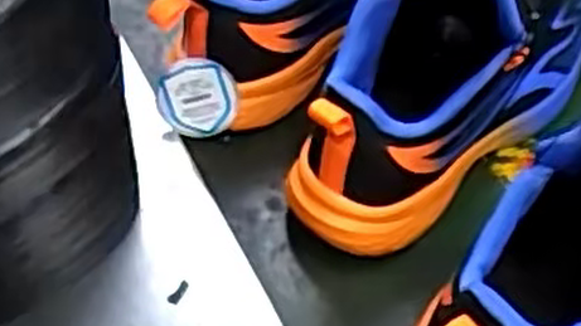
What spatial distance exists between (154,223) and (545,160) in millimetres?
212

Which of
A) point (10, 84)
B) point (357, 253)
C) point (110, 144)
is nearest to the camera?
point (10, 84)

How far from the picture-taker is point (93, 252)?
48.7 centimetres

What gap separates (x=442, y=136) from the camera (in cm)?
47.5

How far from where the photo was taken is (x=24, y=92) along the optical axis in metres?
0.380

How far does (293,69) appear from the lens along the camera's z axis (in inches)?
21.51

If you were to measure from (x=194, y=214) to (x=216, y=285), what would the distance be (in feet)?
0.169

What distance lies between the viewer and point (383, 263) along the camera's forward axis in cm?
52.0

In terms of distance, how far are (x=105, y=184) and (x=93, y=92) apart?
0.068 metres

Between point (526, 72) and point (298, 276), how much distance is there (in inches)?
6.73

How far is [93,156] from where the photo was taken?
44.7 cm

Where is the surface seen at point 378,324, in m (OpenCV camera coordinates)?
(0.047, 0.086, 0.502)

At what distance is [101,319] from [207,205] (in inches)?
3.56

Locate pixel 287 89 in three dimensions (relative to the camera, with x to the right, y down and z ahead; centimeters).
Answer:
(-0.2, -4.3, 55.5)

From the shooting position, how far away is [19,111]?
0.384m

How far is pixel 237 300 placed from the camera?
482 millimetres

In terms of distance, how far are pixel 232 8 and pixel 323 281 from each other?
6.17 inches

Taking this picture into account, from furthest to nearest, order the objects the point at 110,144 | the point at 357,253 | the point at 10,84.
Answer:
1. the point at 357,253
2. the point at 110,144
3. the point at 10,84

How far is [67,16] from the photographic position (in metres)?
0.371

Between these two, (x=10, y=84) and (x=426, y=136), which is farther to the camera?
(x=426, y=136)

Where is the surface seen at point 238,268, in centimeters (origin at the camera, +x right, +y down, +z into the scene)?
(-2.7, 5.6, 49.3)

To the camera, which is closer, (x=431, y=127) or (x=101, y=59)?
(x=101, y=59)
